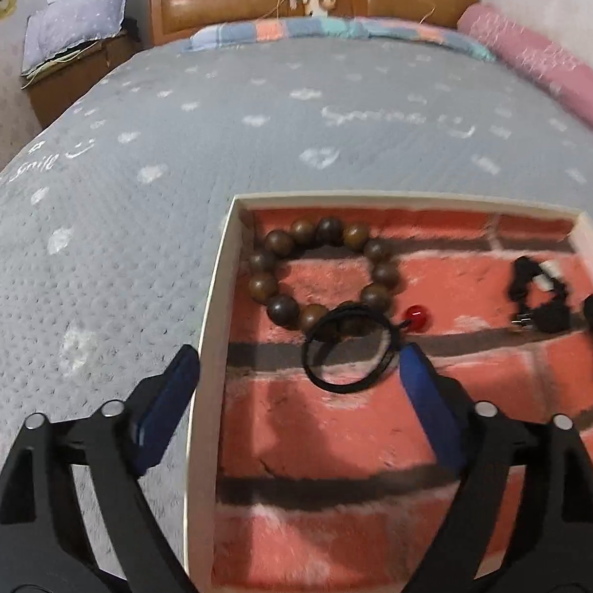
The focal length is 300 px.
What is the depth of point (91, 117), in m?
0.487
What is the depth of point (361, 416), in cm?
14.3
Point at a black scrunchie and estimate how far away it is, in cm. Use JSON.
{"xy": [337, 314], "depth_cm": 16.0}
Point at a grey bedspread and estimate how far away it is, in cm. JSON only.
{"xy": [69, 286], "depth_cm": 20.3}
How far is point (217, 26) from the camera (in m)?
0.889
